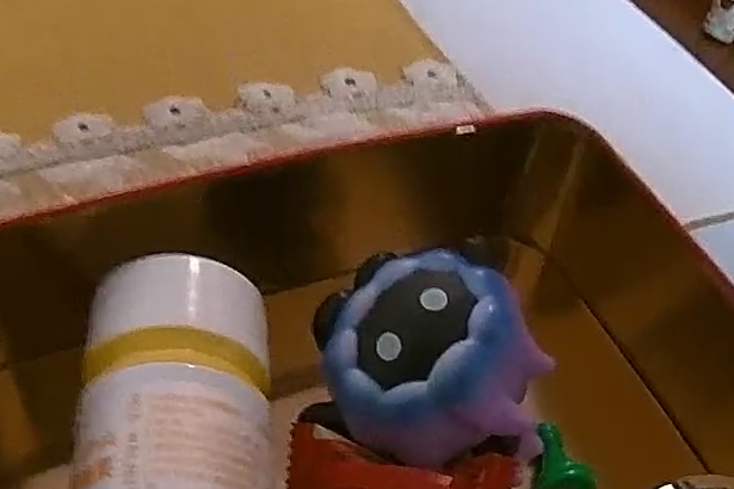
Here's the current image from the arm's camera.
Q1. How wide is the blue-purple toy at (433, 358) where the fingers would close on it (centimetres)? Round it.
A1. 5

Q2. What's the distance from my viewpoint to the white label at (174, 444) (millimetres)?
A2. 171

